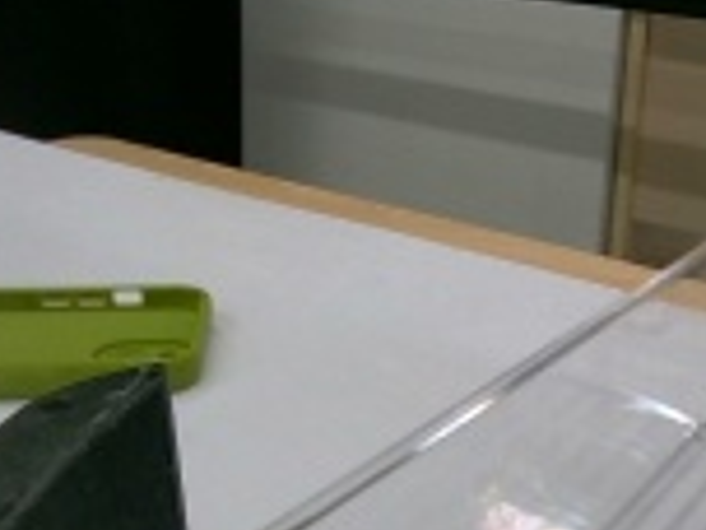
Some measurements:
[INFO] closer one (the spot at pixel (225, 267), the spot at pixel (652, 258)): spot at pixel (225, 267)
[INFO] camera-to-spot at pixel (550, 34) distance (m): 1.57
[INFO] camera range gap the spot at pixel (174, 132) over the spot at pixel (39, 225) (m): 1.19
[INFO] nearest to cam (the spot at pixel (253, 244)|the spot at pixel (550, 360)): spot at pixel (550, 360)
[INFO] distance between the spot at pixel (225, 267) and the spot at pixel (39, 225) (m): 0.12
